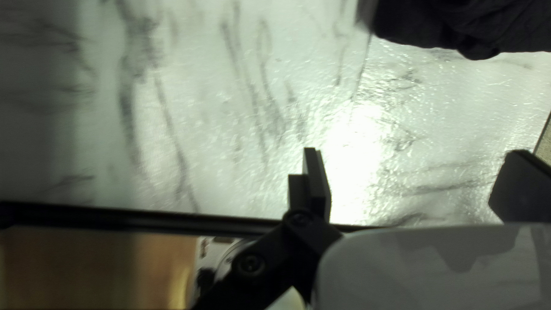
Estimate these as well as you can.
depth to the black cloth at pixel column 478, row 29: 11.8 inches
